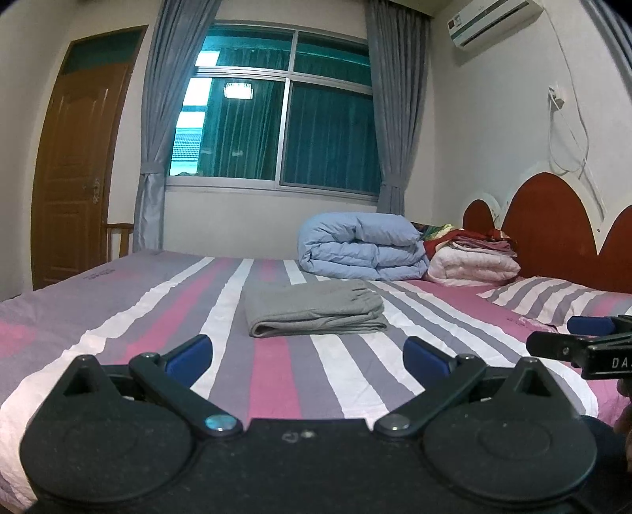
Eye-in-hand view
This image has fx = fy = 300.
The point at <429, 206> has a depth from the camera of 7.1 ft.
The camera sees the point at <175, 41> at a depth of 4.8 ft.
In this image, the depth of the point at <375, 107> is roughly 6.4 ft.
